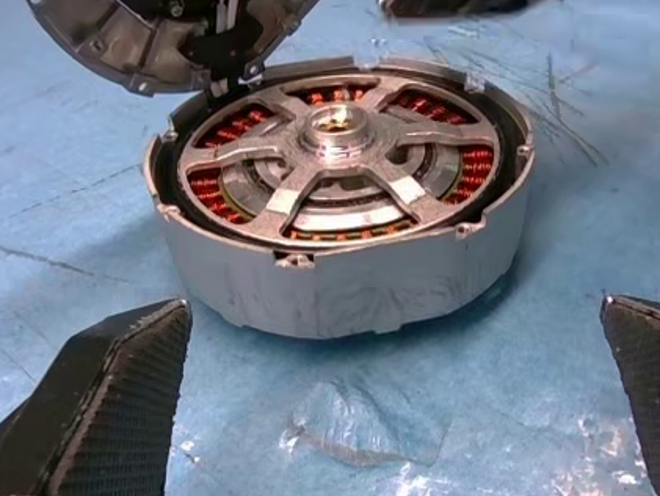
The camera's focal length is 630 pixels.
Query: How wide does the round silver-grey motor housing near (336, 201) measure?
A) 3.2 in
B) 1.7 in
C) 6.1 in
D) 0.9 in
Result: A
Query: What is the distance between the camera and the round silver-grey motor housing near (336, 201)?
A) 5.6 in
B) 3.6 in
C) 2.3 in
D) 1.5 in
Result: A
